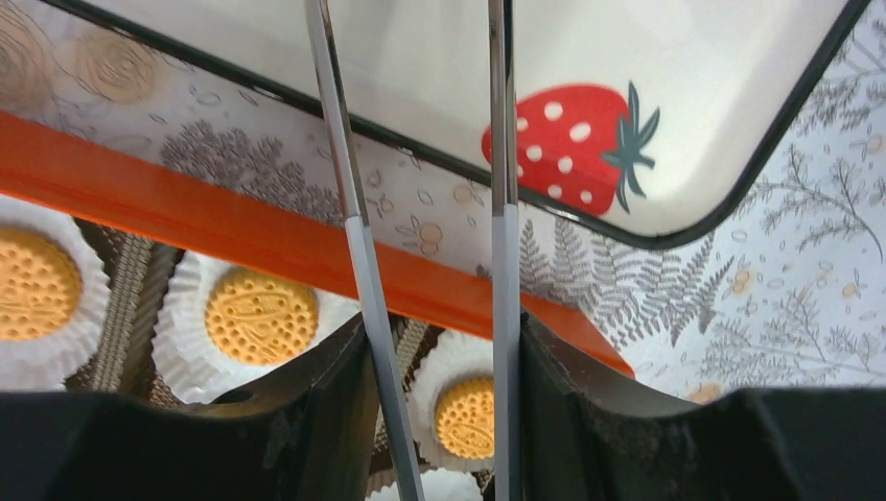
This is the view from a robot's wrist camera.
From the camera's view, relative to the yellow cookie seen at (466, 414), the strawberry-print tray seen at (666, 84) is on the right.
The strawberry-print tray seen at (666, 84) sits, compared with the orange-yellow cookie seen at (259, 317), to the right in the photo.
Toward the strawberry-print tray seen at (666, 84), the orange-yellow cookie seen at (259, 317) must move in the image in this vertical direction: up.
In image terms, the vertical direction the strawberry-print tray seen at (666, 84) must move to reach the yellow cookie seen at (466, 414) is down.
